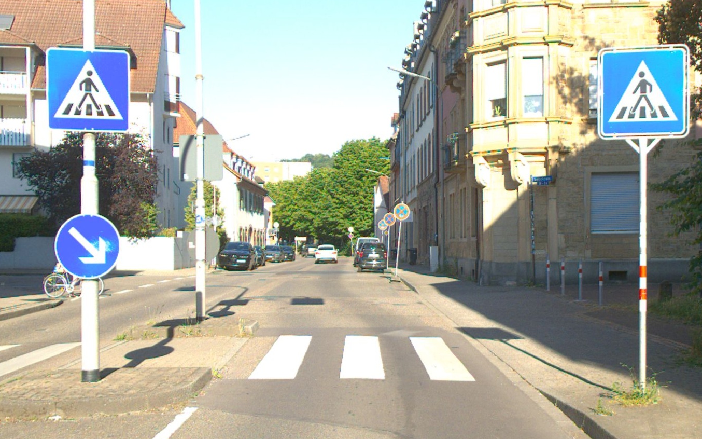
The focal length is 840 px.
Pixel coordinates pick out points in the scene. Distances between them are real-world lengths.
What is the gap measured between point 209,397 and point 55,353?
497 cm

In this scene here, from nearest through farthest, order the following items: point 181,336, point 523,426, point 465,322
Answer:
point 523,426
point 181,336
point 465,322

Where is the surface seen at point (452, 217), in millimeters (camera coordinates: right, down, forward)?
(4403, -88, 35970)

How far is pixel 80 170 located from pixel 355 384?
3635 centimetres

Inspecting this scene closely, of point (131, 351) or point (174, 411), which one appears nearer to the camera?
point (174, 411)

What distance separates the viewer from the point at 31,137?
47209mm

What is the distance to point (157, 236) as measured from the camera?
149 feet

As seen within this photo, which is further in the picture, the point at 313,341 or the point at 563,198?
the point at 563,198

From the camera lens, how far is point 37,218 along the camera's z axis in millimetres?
44249

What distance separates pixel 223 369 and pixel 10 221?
37.7 metres

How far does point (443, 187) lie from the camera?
37.8m

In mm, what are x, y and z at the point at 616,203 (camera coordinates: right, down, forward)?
(8211, -472, 25488)

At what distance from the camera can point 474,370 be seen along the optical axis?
395 inches

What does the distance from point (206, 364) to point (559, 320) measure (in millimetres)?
7316

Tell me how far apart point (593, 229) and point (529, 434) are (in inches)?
783

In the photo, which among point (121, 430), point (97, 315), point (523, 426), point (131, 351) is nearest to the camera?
point (523, 426)

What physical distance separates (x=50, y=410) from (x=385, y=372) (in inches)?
148

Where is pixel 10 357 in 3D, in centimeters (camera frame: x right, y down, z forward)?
(-477, 185, 1204)

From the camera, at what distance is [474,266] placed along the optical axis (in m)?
29.5

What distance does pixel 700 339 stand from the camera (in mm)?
10136

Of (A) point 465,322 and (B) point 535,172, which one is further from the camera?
(B) point 535,172

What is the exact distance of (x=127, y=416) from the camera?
24.7 feet

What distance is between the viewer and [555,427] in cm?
703
